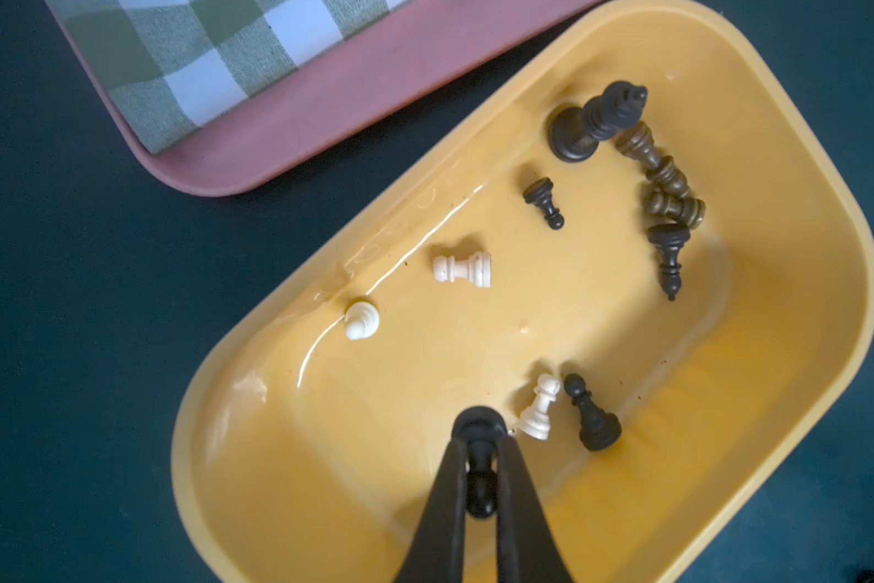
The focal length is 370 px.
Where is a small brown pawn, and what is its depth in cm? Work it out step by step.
Location: (685, 212)
Edges: (647, 195), (703, 217)
Apparent size = sqrt((703 - 647)^2 + (217 - 195)^2) = 60 px
True size ≈ 2.9 cm
Depth = focal length * true size / apparent size = 370 * 2.9 / 60 = 17.9 cm
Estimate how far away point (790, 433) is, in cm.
13.8
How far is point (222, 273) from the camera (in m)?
0.173
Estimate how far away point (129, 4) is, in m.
0.148
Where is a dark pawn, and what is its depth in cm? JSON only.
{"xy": [601, 425], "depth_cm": 17.9}
